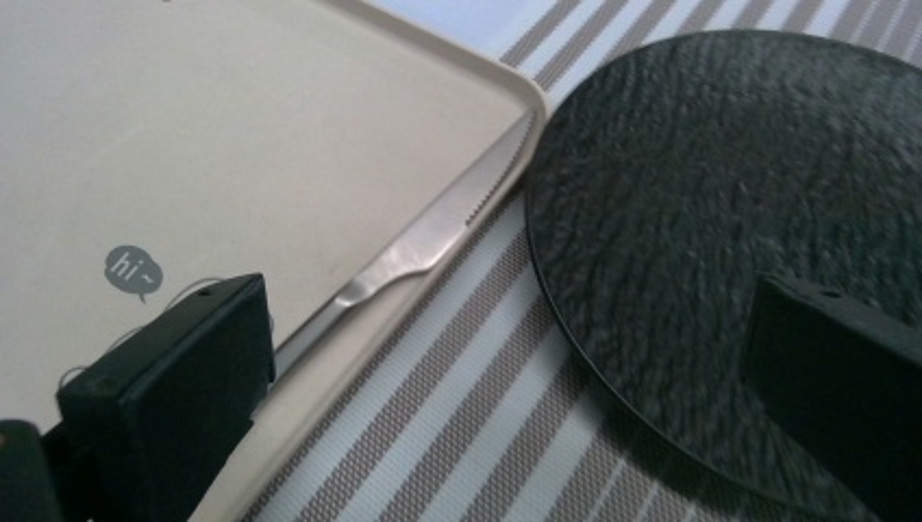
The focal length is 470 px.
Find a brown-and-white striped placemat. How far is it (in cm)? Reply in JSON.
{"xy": [475, 431], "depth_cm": 17.2}
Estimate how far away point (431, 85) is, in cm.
24.6
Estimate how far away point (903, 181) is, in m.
0.196
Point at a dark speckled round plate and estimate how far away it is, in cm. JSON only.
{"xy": [725, 168], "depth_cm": 20.5}
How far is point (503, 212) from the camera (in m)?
0.212
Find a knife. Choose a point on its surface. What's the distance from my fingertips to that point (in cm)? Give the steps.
Where the fingertips would meet: pixel (497, 288), depth ≈ 11.2 cm
Knife: pixel (420, 244), depth ≈ 20.1 cm
Forward = object depth - fingertip depth = 20.1 - 11.2 = 8.9 cm
Right of the fingertips ≈ -2.6 cm
Down from the fingertips ≈ -1.3 cm
Distance = √(forward² + right² + down²) = √(8.9² + (-2.6)² + (-1.3)²) = 9.4 cm
